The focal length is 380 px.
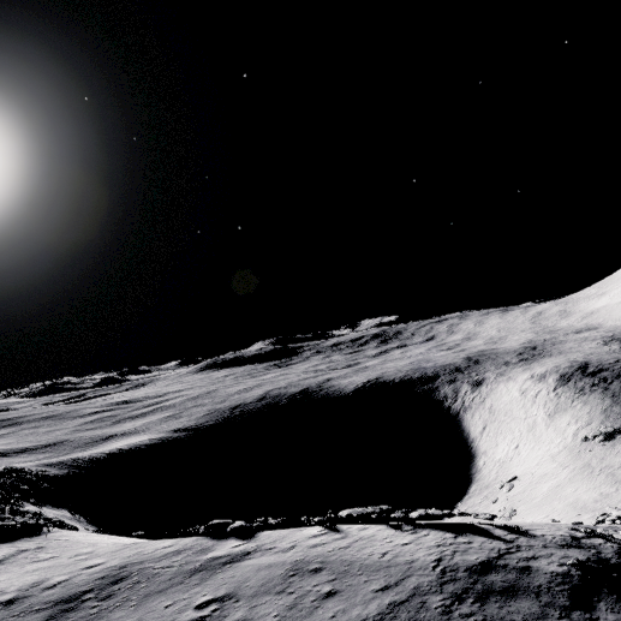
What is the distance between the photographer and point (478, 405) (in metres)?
78.6

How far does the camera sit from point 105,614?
13.8 meters

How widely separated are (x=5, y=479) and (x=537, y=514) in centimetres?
6276

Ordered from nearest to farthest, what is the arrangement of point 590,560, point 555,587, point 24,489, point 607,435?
point 555,587
point 590,560
point 24,489
point 607,435

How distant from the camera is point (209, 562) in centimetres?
1618

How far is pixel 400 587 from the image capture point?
12652 mm

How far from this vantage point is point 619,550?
15519mm

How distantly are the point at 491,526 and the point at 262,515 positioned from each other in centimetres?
5876

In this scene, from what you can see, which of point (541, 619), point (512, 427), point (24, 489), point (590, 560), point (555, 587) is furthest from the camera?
point (512, 427)

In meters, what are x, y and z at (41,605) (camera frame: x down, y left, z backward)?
(11.46, 10.36, -15.06)

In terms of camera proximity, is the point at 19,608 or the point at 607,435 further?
the point at 607,435

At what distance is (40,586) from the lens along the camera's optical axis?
16573 mm

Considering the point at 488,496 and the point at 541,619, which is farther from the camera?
the point at 488,496

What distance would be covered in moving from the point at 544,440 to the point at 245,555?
5904 centimetres

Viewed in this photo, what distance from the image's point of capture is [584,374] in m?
66.7

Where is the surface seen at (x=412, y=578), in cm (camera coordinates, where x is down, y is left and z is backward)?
(929, -355, -1307)

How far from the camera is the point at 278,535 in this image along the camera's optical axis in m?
18.4

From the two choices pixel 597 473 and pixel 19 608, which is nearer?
pixel 19 608

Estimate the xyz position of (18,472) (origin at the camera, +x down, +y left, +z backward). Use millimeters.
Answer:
(20963, 37322, -50302)

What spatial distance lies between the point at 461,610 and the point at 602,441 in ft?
176

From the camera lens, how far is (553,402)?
64284 millimetres

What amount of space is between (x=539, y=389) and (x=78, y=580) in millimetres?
74340

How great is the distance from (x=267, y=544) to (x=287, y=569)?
3084 mm
